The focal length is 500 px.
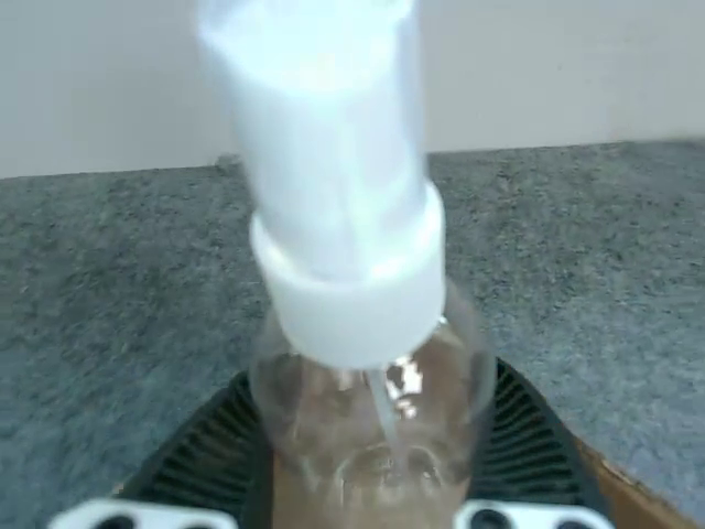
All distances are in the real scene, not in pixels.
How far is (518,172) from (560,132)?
31 millimetres

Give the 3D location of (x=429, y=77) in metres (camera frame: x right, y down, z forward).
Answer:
(0.029, -0.085, 0.227)

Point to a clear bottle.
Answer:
[369, 431]

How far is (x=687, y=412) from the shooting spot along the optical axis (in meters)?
0.174

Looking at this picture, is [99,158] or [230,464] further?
[99,158]

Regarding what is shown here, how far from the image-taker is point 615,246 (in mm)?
221

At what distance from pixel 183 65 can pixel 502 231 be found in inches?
6.24

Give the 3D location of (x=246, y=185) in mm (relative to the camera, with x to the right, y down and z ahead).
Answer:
(-59, -40, 247)

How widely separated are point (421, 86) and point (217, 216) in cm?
11.2

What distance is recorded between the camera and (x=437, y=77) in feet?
0.746

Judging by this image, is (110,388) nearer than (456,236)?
Yes

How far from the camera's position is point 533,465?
0.089 m

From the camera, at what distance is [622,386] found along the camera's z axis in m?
0.181

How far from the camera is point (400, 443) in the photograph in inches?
3.78

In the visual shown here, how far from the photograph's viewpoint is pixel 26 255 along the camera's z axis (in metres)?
0.219

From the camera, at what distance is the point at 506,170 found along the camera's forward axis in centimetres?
25.3

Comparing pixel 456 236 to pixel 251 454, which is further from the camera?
pixel 456 236

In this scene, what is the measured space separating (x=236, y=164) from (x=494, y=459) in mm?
206
